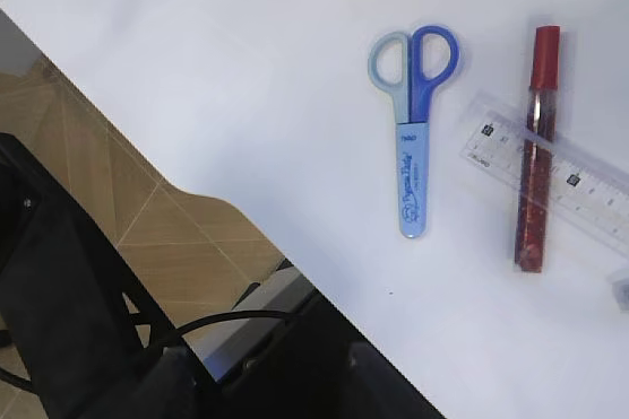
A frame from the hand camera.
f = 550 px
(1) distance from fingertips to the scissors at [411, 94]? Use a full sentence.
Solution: The gap from the gripper tips to the scissors at [411, 94] is around 25.2 cm.
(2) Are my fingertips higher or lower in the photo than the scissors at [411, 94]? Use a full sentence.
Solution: The fingertips are lower in the photo.
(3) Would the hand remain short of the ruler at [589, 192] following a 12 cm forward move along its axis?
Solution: Yes
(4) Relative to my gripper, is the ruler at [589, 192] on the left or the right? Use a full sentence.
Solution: With the gripper as reference, the ruler at [589, 192] sits to the right.
